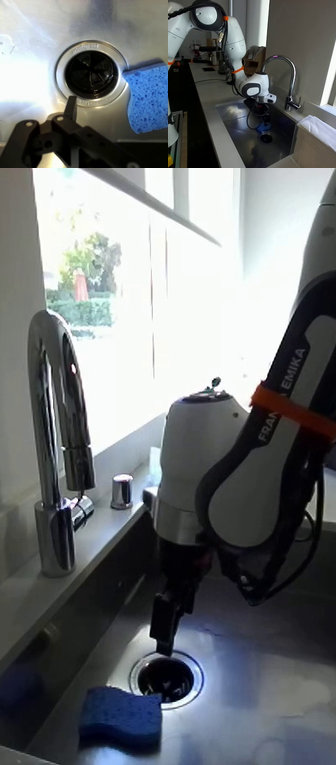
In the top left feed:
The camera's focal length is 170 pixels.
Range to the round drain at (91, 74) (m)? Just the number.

0.311

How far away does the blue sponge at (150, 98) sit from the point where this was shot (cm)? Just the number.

27.6

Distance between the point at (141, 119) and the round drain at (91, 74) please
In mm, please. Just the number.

118

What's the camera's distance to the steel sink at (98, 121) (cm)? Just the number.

31.6

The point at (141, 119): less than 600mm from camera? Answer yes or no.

Yes

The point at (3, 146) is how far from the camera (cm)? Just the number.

33.9

